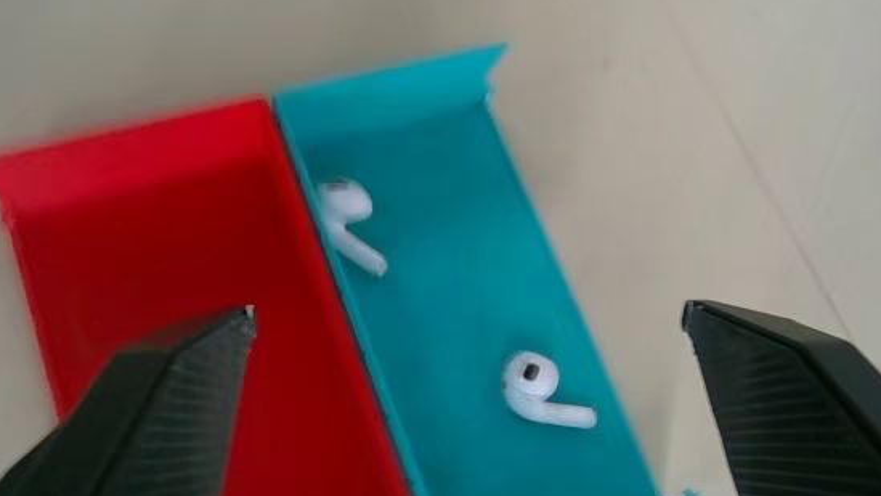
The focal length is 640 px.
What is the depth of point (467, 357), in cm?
25.1
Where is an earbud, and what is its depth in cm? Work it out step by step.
Location: (530, 376)
Edge pixels: (511, 360), (566, 426)
Size in the image = sqrt((566 - 511)**2 + (426 - 360)**2) = 86 px
Actual size ~ 3.3 cm
Depth = focal length * actual size / size in the image = 640 * 3.3 / 86 = 24.6 cm
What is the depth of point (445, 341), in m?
0.25
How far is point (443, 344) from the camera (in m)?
0.25
